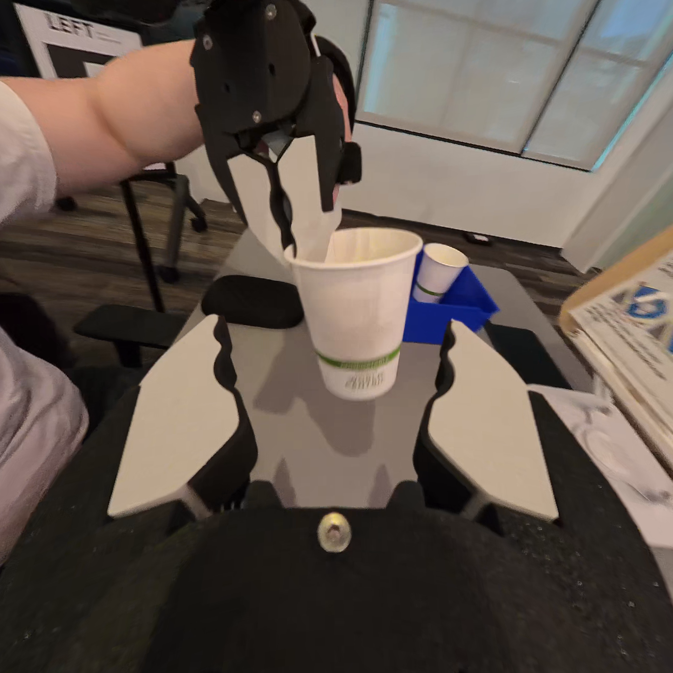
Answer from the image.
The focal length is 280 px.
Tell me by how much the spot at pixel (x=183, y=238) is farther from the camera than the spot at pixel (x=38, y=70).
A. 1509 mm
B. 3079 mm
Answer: A. 1509 mm
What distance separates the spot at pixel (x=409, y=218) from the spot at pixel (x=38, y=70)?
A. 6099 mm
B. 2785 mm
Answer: B. 2785 mm
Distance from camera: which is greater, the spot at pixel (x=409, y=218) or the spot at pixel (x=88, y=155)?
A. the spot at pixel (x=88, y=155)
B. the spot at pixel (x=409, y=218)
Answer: B. the spot at pixel (x=409, y=218)
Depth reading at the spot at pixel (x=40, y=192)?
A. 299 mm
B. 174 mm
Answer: A. 299 mm
